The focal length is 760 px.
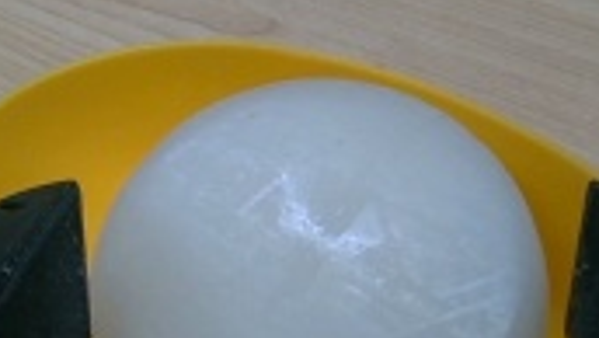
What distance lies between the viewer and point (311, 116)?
4.45 inches

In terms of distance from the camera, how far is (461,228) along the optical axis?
10.2 centimetres

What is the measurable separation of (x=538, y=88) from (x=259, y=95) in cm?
10.0

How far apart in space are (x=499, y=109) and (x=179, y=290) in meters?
0.11

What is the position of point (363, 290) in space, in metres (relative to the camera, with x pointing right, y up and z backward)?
(0.008, -0.016, -0.097)

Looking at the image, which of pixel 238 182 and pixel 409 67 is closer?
pixel 238 182

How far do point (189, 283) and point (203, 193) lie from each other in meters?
0.01

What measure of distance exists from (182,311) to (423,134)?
43 millimetres

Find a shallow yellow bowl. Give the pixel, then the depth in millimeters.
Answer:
(53, 120), 135 millimeters

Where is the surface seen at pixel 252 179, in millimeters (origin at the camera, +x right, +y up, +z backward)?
(-7, -2, -106)

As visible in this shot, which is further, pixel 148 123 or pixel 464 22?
pixel 464 22

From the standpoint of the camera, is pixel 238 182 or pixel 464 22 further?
pixel 464 22

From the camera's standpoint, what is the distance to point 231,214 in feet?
0.34

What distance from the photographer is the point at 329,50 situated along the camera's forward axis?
0.20 m

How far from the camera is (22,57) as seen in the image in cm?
21.0

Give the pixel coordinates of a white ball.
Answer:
[322, 301]

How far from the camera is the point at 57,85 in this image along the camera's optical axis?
0.438ft

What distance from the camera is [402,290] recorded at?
9.7 centimetres

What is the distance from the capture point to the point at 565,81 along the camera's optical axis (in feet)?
0.62
